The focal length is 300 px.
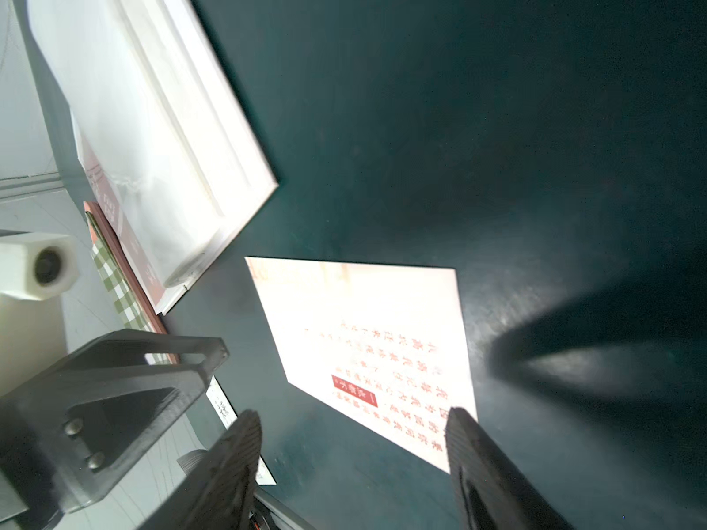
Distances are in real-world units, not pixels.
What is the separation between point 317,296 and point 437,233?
0.256ft

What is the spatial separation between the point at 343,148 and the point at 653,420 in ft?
0.392

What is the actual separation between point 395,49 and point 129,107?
0.197 meters

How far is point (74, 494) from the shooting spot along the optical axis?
0.479 ft

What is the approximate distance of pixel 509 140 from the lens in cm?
7.9

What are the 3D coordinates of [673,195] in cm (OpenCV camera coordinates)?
(6.6, -1.3, 6.4)

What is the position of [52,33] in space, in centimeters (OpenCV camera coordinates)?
(-24.7, -17.6, 23.2)

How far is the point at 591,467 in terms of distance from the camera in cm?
9.7

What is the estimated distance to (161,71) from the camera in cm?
15.9

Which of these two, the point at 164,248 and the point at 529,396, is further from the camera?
the point at 164,248

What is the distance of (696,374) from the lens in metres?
0.072

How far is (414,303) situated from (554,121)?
0.070 meters

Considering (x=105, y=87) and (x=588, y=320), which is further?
(x=105, y=87)

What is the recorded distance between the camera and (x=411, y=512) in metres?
0.177

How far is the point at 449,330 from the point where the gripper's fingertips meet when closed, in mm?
50

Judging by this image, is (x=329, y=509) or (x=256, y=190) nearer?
(x=256, y=190)

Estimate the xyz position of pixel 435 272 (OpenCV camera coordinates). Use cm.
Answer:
(2.9, 0.3, 10.8)

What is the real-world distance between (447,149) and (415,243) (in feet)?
0.104

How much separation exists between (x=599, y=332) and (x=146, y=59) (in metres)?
0.236

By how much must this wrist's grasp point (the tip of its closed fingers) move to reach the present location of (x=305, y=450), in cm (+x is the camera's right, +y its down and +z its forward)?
(-3.8, 9.6, 15.5)

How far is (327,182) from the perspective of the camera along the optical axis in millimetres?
126

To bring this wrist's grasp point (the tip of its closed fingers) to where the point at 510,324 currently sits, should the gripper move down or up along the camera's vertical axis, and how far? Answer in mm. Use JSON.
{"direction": "up", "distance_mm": 32}

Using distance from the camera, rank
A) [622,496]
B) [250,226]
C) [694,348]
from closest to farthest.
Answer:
[694,348] < [622,496] < [250,226]

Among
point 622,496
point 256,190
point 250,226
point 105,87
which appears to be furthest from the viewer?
point 105,87

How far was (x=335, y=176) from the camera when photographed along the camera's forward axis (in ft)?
0.398

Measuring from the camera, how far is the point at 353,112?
4.16 inches

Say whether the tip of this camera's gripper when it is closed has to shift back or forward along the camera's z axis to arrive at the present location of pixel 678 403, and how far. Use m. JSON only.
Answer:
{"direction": "back", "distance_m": 0.019}
